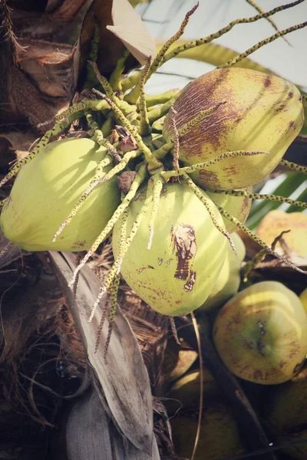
Ranking the coconut flower spike at (122, 249) and the brown dried leaf sheath at (120, 357) by depth, the farther comes out as the brown dried leaf sheath.
The straight-line distance between the young coconut at (236, 124) and the brown dried leaf sheath at (120, 357) is 0.54 m.
The coconut stem at (113, 218) lies at roughly 1.12 m from the camera.
From the viewpoint of this photo, the point at (63, 54) is 1.46 m away.
The point at (49, 208) and the coconut flower spike at (122, 249) sit about 0.17 m from each other.
Of the two, the point at (305, 325) and the young coconut at (236, 124), the farther is the point at (305, 325).
The point at (295, 332) and the coconut stem at (113, 218) are 0.64 m apart.
